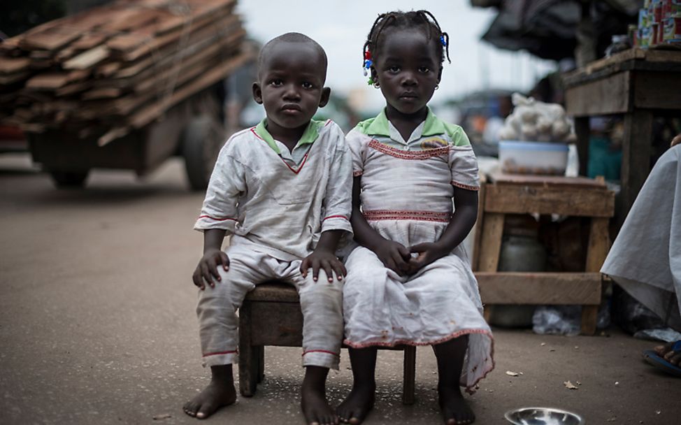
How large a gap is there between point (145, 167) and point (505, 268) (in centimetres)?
449

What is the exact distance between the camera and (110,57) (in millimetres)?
5902

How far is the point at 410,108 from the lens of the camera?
2.38m

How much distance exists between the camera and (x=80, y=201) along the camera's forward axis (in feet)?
23.0

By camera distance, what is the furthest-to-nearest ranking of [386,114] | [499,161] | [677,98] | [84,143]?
[84,143]
[499,161]
[677,98]
[386,114]

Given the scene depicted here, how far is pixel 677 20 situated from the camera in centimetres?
311

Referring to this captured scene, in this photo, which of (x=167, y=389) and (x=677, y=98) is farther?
(x=677, y=98)

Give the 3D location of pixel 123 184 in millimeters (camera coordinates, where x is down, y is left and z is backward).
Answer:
(-380, 2986, -8781)

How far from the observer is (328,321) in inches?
81.5

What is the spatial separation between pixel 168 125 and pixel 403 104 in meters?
5.27

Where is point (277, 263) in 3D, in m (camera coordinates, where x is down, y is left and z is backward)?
(0.18, 0.22, -2.24)

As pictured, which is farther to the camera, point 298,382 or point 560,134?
point 560,134

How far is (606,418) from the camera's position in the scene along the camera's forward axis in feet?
7.12

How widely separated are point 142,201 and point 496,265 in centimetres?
504

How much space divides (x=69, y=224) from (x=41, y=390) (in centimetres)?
371

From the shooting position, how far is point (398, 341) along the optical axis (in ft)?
6.82

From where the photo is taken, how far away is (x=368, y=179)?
8.02 feet

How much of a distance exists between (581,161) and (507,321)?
158cm

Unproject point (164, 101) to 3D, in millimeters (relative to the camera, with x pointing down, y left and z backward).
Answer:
(-1163, 1846, -6703)

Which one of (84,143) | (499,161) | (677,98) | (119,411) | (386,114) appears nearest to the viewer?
(119,411)

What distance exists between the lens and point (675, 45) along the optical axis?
10.2ft

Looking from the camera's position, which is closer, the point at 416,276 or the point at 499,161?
the point at 416,276

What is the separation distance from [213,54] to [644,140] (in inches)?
224
